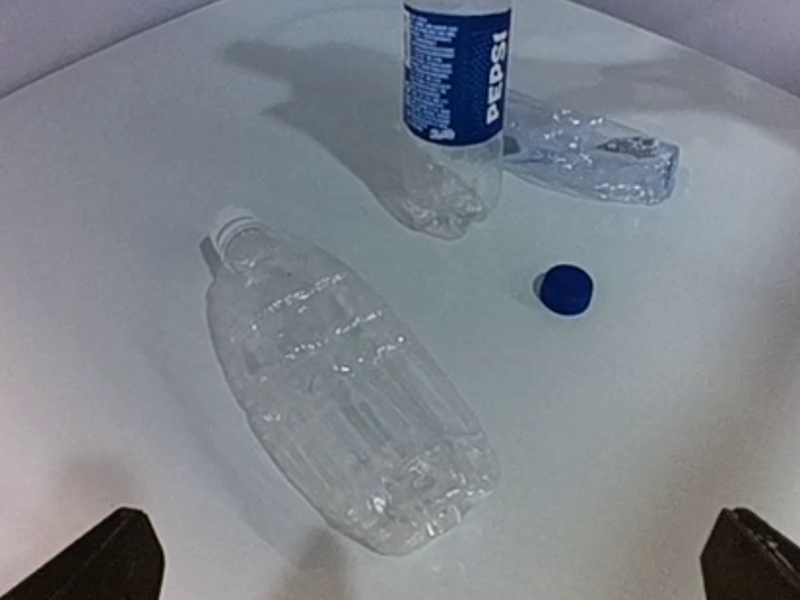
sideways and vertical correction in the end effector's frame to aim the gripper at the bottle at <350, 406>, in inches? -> left: 1.6, then down: 5.1
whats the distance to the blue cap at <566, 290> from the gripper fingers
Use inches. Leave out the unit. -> 11.4
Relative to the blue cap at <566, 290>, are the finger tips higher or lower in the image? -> lower
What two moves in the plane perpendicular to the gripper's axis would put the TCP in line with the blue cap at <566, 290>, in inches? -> right: 3.0, then down: 4.2
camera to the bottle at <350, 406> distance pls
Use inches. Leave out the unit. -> 12.3
